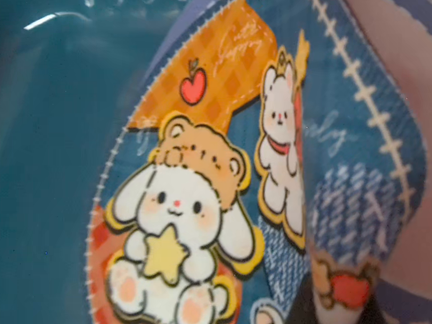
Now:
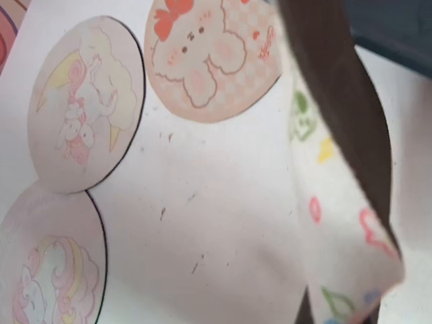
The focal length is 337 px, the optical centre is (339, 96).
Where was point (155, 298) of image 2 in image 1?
out of view
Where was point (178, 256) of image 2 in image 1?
out of view
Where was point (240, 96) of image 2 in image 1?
out of view
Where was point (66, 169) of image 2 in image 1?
out of view
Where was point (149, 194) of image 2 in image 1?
out of view
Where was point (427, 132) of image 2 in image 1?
out of view
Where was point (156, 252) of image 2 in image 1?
out of view
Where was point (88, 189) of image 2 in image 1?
out of view
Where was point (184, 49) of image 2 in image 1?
out of view
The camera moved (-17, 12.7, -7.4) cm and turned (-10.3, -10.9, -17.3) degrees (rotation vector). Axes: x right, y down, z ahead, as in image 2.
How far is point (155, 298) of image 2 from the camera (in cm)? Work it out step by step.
Match in image 1: out of view, so can't triangulate
Estimated depth ~ 28.7 cm
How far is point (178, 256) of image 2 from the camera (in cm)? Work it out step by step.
Match in image 1: out of view, so can't triangulate
Estimated depth ~ 28.8 cm
